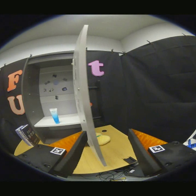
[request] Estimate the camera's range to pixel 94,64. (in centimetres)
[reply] 98.3 cm
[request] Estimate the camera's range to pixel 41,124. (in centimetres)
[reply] 53.9 cm
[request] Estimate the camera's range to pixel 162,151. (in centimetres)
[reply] 5.4 cm
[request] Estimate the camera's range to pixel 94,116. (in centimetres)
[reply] 99.3 cm
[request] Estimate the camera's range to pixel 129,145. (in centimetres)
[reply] 54.3 cm
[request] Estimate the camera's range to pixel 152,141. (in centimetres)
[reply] 8.4 cm
